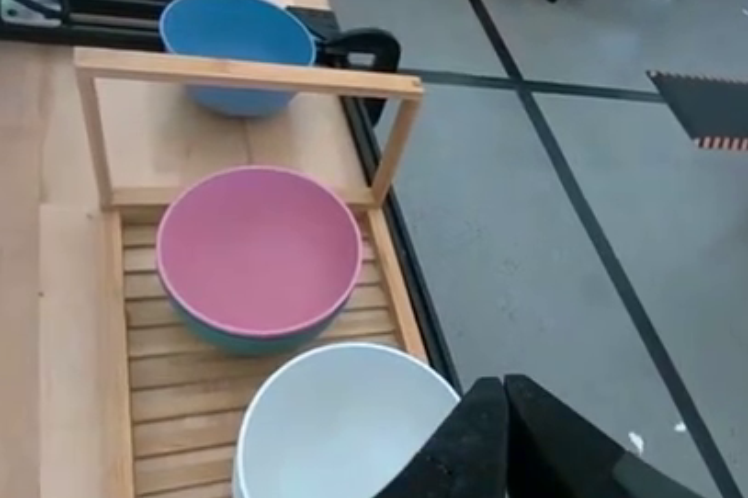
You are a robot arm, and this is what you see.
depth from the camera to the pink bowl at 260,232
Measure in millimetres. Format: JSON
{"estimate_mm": 491}

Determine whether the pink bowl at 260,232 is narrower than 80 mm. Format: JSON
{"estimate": false}

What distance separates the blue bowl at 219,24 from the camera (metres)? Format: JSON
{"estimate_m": 0.634}

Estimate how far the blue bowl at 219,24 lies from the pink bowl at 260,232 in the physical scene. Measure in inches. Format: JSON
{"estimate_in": 11.5}

